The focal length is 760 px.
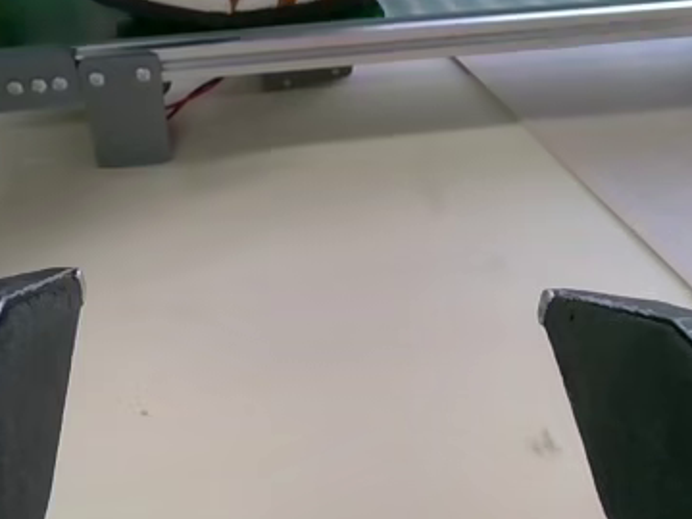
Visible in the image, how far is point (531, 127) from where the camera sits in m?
0.441

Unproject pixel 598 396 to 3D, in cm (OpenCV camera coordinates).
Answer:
(3.0, 1.6, 9.4)

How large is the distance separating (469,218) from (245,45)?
0.439ft

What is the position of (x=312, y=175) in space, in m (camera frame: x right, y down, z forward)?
(-0.018, -0.042, 0.383)

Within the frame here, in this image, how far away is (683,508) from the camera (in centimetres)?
7.7

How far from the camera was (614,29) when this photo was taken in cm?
40.1

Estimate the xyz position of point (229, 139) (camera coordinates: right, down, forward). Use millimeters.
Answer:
(-62, -64, 400)

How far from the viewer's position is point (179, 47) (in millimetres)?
342

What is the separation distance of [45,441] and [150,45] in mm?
291

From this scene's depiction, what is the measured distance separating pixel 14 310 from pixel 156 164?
1.035 ft

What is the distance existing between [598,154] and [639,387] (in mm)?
366

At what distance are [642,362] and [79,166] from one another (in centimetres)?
33.8

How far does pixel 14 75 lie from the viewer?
1.072 ft

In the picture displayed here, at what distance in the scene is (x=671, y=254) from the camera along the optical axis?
0.377m

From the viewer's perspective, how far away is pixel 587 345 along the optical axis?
0.319ft

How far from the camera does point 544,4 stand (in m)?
0.390

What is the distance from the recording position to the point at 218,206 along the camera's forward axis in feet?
1.166
